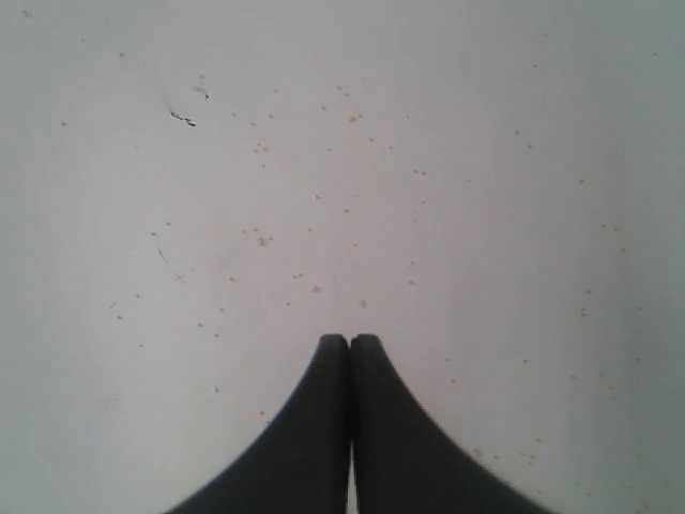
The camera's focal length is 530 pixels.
Q1. In this picture, how far from the camera is the point at (473, 102), in cm?
A1. approx. 27.0 centimetres

Q2. How far would I have to move to get from the point at (563, 257) to the point at (16, 99) in a straight line, in cm?
A2. approx. 28.4 centimetres

Q3. Need depth of the point at (519, 230) from the camera. Use cm.
A3. approx. 27.0 centimetres

Q4. What's the range from the camera to the point at (680, 89), in cm?
A4. approx. 27.5 centimetres

Q5. the depth at the point at (563, 257), in cm?
A5. approx. 27.1 centimetres

